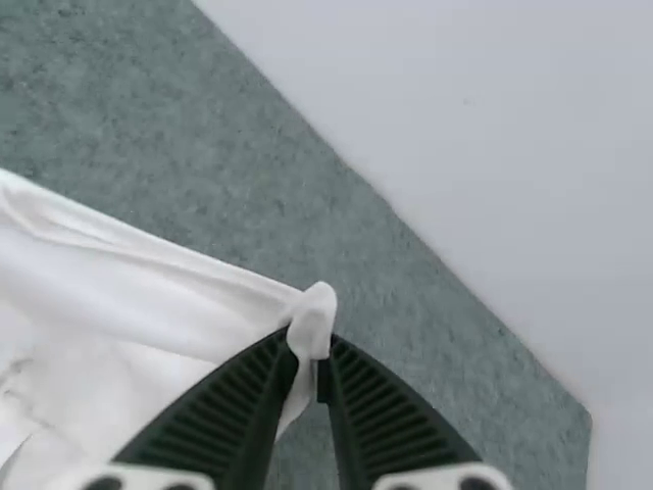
If I'm looking through this camera, how far away is pixel (618, 36)? [centimeters] Answer: 29.0 centimeters or so.
What's the range from the camera to pixel (587, 384)? [centimeters] Answer: 51.3 centimeters.
Distance of pixel (637, 329) relative to pixel (618, 36)? [centimeters] Answer: Just about 27.1 centimeters.
How far does pixel (172, 130) lie from the point of view of this shot? [centimeters] Answer: Estimated at 33.6 centimeters.
How far away from the viewer does pixel (429, 224) sit? [centimeters] Answer: That's 46.3 centimeters.
Pixel (359, 271) vs pixel (582, 467), which is nearer the lens? Answer: That would be pixel (359, 271).
please estimate depth for pixel (637, 329)
[centimeters] Answer: About 42.8 centimeters.
